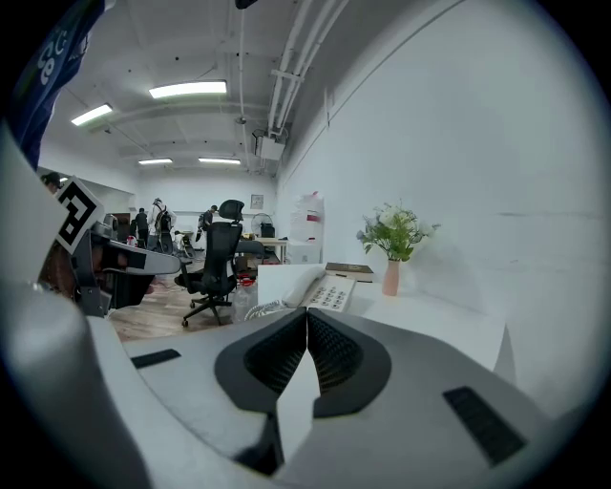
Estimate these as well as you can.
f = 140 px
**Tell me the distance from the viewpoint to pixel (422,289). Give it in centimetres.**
Estimated at 47.5 centimetres.

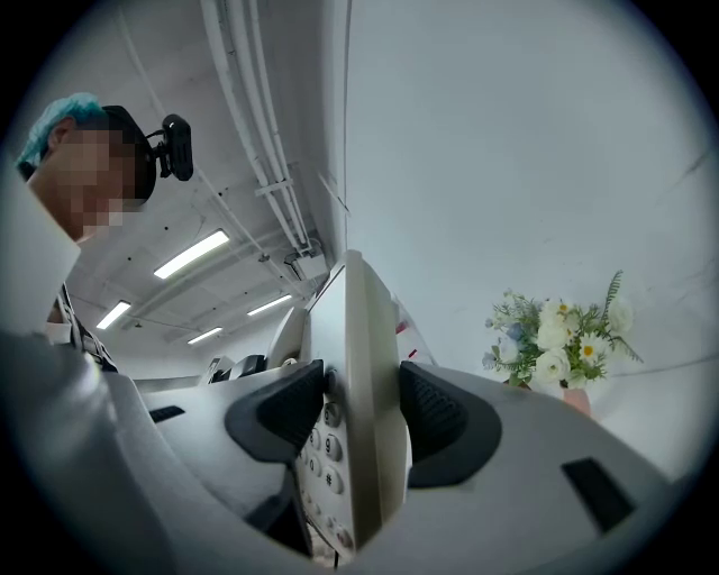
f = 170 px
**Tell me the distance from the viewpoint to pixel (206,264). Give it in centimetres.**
Estimated at 268.8 centimetres.

